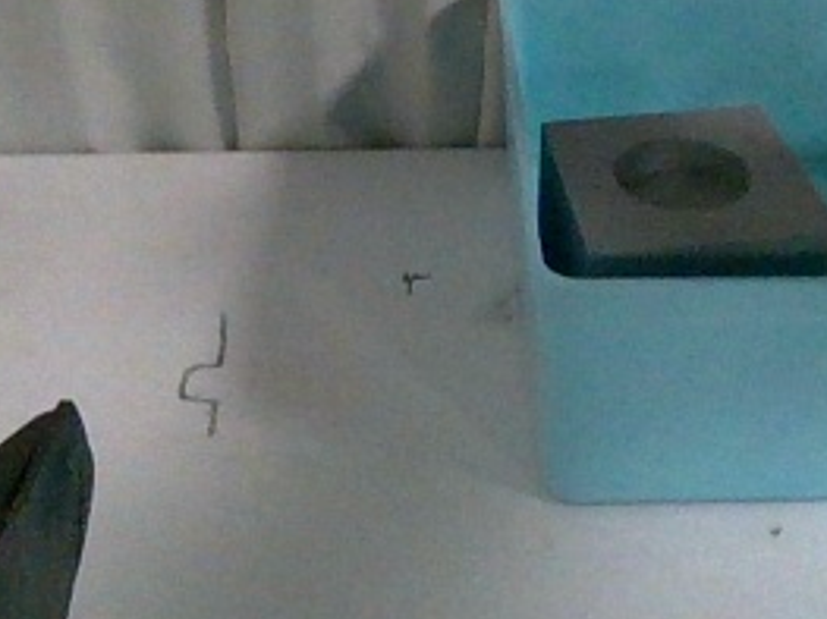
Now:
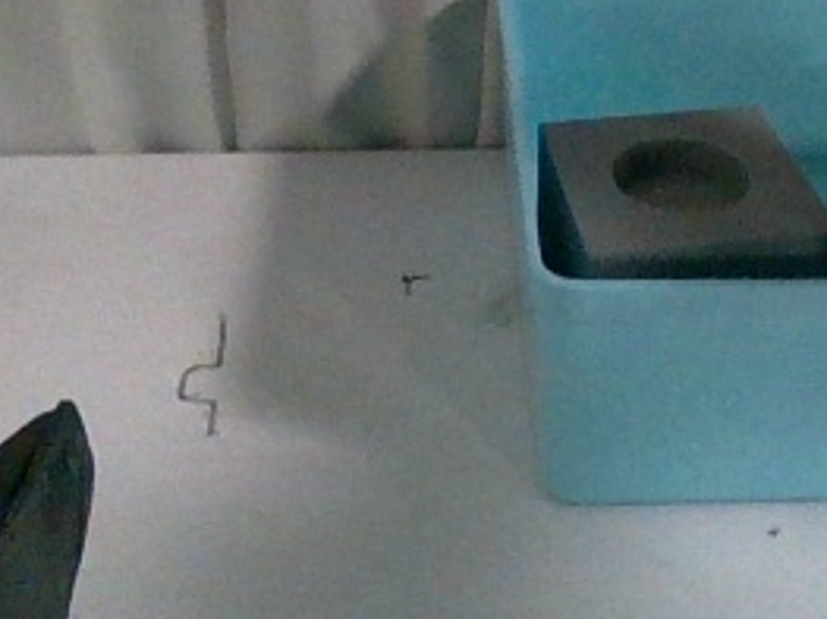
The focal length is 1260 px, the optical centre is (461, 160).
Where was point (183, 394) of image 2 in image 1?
[184, 393]
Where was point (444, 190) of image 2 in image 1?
[445, 190]
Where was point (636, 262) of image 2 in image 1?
[638, 260]
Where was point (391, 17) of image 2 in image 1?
[393, 16]
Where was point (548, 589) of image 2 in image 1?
[549, 589]
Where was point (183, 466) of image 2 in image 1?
[183, 466]
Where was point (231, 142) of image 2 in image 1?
[231, 141]
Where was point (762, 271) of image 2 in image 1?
[764, 271]
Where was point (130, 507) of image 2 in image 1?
[129, 507]
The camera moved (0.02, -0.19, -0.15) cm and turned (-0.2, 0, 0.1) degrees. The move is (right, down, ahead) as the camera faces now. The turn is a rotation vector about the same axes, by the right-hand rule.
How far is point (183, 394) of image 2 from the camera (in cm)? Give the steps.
In image 1: (184, 393)
Lens distortion: small
Without the rotation = (184, 393) rotated by (0.2, 0, -0.1) degrees = (185, 389)
Parallax in y = 389 − 394 = -5 px, too small to triangulate
Depth by eye ≈ 48.5 cm
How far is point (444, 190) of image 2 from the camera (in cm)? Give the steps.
In image 1: (445, 190)
Lens distortion: small
Without the rotation = (445, 190) rotated by (0.2, 0, -0.1) degrees = (445, 186)
Parallax in y = 186 − 190 = -4 px, too small to triangulate
Depth by eye ≈ 60.6 cm
